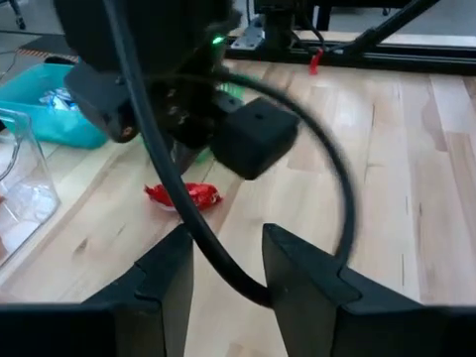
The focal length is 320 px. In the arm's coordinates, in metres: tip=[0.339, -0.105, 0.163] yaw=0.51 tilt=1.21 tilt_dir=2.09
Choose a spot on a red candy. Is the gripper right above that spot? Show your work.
Red candy: pixel (202, 191)
Where the gripper would land: below the picture
Error right in the picture ≈ -0.013 m
Error up in the picture ≈ 0.186 m
Picture right, in the arm's axes = (cos(yaw), sin(yaw)) = (cos(0.51), sin(0.51)) = (0.873, 0.488)
Picture up, in the arm's axes = (-sin(yaw), cos(yaw)) = (-0.488, 0.873)
Move = error right × picture right + error up × picture up = -0.013 × (0.873, 0.488) + 0.186 × (-0.488, 0.873) = (-0.102, 0.156) m
Target = tip + move = (0.339, -0.105) + (-0.102, 0.156) = (0.237, 0.051) m
Length of the move = √((-0.102)² + 0.156²) = 0.186 m
Lined up (within 0.02 m)? 0.186 ≥ 0.02, so no
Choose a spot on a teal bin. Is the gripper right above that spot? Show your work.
Teal bin: pixel (61, 127)
Where the gripper would land: below the picture
Error right in the picture ≈ -0.204 m
Error up in the picture ≈ 0.309 m
Picture right, in the arm's axes = (cos(yaw), sin(yaw)) = (cos(0.51), sin(0.51)) = (0.873, 0.488)
Picture up, in the arm's axes = (-sin(yaw), cos(yaw)) = (-0.488, 0.873)
Move = error right × picture right + error up × picture up = -0.204 × (0.873, 0.488) + 0.309 × (-0.488, 0.873) = (-0.329, 0.170) m
Target = tip + move = (0.339, -0.105) + (-0.329, 0.170) = (0.010, 0.065) m
Length of the move = √((-0.329)² + 0.170²) = 0.370 m
Lined up (within 0.02 m)? 0.370 ≥ 0.02, so no
